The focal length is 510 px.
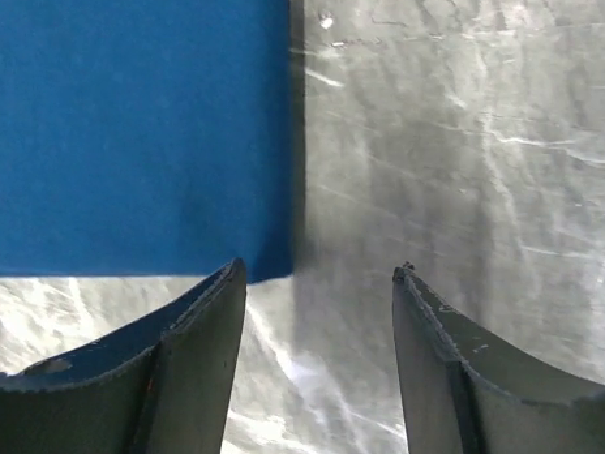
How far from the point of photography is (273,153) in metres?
0.179

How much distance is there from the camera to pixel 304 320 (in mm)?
181

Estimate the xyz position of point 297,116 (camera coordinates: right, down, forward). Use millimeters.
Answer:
(-1, -39, 180)

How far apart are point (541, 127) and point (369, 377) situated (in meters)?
0.098

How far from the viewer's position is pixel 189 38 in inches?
7.37

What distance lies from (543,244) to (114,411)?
12.9 cm

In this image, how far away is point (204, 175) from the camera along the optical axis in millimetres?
188

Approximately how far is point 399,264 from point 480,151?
1.75 inches

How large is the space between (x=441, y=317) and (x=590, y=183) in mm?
78

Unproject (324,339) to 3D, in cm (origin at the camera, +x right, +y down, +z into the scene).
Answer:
(0.8, 3.9, 17.8)

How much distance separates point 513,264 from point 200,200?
0.362 feet

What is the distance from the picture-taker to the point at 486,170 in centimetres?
15.6

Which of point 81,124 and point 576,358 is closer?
point 576,358

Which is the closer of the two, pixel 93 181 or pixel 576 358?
pixel 576 358

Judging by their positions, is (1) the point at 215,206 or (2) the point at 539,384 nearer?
(2) the point at 539,384

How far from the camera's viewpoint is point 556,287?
0.149m

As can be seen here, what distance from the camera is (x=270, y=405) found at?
0.187 meters

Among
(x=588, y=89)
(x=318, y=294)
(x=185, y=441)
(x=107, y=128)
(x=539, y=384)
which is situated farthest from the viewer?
(x=107, y=128)

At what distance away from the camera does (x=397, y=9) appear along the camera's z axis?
0.166m

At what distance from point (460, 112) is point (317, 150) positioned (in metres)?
0.050

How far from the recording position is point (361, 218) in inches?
6.78

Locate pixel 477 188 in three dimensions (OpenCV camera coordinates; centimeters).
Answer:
(5.5, -1.2, 15.7)

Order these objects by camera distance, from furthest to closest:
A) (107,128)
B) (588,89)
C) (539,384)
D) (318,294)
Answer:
(107,128)
(318,294)
(588,89)
(539,384)
